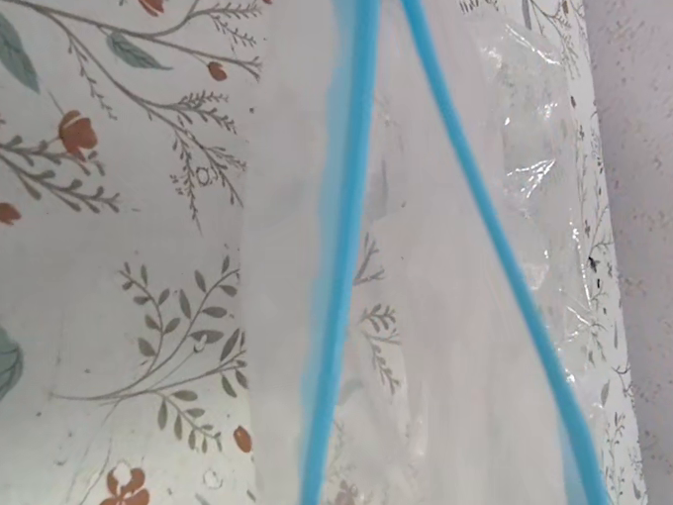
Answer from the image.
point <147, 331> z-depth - 0.190 m
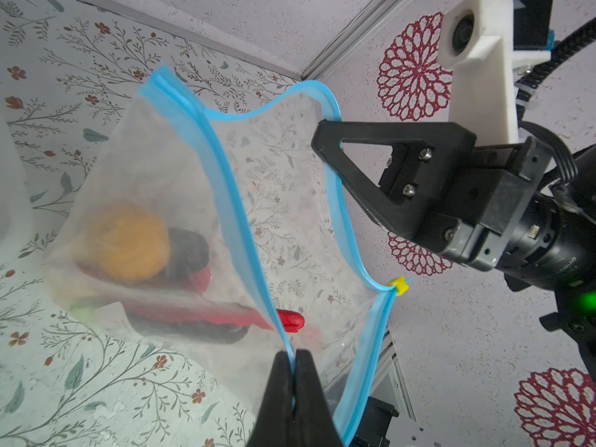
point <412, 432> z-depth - 0.373 m
